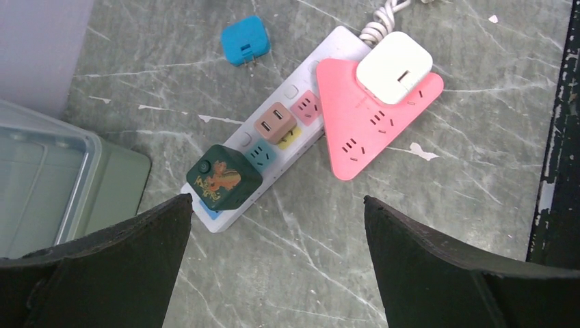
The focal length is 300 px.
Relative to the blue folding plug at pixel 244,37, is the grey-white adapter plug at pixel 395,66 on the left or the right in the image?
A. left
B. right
B
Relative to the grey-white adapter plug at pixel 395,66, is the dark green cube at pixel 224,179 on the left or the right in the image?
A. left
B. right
A
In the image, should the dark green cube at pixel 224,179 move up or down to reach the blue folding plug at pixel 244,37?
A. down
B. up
B
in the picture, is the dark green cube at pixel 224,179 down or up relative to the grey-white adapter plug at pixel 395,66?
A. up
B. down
B
